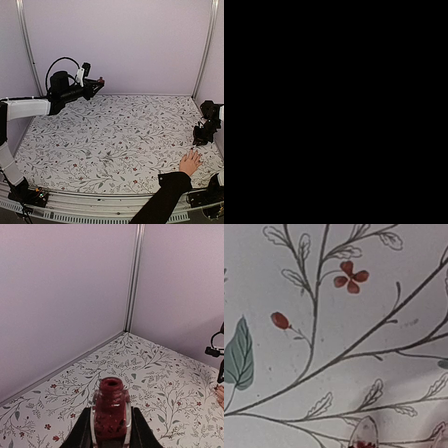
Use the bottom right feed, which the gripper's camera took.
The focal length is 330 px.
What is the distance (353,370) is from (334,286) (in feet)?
0.11

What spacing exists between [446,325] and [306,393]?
0.06m

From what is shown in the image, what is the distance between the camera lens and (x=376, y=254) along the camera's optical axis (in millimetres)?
117

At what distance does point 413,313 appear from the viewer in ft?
0.40

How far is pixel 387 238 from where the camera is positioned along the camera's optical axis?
0.12 m

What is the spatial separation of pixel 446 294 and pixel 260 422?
0.10 meters

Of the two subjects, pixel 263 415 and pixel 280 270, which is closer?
pixel 280 270

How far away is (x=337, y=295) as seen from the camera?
124 millimetres

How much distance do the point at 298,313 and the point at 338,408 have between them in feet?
0.14

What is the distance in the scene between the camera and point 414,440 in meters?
0.14

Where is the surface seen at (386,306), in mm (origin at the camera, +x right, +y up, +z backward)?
(18, 11, -122)

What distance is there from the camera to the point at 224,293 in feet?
0.43

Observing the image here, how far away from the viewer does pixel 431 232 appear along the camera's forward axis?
0.11 metres

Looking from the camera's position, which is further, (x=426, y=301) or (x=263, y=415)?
(x=263, y=415)

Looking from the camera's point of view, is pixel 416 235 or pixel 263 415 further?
pixel 263 415

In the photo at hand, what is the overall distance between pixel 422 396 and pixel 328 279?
5.9cm

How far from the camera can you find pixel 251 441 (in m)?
0.15

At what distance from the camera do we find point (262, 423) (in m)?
0.15

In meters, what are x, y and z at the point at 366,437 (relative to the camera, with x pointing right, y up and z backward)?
(0.013, -0.044, -0.139)

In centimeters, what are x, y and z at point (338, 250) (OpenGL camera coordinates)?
(0.1, 3.1, -11.9)
